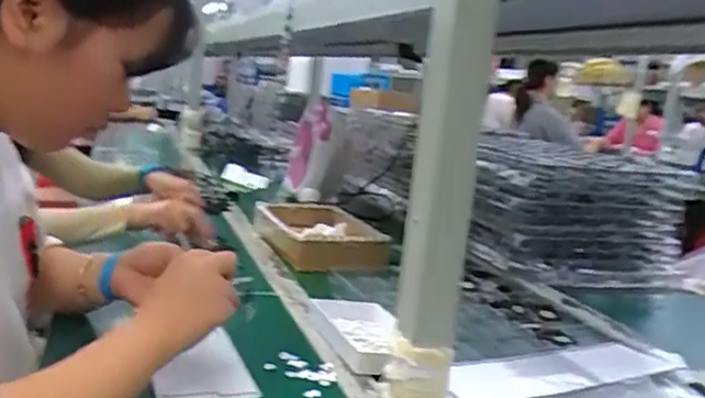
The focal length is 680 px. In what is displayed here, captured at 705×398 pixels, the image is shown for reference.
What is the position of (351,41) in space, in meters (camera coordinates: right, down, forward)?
(-0.002, -0.499, 2.155)

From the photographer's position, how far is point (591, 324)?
3.178 ft

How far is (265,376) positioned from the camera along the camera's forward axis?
2.429ft

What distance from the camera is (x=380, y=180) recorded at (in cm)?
178.2

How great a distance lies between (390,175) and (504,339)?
0.857 m

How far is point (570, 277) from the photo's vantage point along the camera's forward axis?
1210mm

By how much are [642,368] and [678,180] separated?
503mm

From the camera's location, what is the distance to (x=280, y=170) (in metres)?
2.580

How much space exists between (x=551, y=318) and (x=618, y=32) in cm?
41.5

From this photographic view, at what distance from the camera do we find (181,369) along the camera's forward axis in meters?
0.701

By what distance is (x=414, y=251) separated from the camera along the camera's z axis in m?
0.572

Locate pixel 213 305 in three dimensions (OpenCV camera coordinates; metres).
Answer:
(-0.134, 0.102, 0.657)

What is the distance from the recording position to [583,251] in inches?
46.97

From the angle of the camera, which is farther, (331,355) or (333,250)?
(333,250)

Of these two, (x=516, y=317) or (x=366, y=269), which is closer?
(x=516, y=317)

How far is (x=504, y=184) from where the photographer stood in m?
1.255

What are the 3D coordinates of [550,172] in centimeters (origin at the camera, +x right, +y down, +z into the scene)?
(34.6, -4.7, 118.9)

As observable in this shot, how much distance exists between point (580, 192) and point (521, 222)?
11.4 centimetres

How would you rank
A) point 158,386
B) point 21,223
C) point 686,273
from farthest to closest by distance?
point 686,273, point 21,223, point 158,386

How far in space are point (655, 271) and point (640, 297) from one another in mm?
114

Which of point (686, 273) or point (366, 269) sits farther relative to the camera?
point (686, 273)

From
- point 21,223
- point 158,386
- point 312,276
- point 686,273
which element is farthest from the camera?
point 686,273

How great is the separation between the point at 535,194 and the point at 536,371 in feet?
1.406
